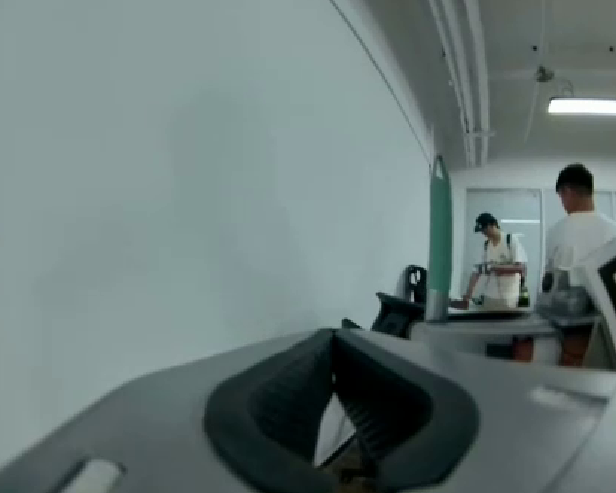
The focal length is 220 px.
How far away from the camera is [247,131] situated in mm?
494

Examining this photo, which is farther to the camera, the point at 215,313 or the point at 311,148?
the point at 311,148

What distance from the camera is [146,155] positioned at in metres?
0.345

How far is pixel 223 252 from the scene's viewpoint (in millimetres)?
501

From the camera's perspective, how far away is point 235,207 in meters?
0.508

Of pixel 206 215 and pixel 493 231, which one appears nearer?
pixel 206 215

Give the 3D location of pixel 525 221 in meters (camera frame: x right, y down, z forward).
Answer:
(2.986, -0.270, 2.301)

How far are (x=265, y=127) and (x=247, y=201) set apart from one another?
203 mm

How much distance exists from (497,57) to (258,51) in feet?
10.489

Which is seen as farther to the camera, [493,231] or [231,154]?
[493,231]

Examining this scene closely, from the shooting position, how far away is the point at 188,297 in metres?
0.452

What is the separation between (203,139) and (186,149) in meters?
0.044

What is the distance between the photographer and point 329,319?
2.855 feet

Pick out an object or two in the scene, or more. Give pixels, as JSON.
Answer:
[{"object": "green grip", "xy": [441, 237]}]

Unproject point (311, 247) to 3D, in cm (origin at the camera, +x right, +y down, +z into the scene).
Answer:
(1.2, 0.5, 73.2)

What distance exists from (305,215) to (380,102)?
84.0 cm

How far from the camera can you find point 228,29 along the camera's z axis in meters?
0.386

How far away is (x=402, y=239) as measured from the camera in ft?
4.708
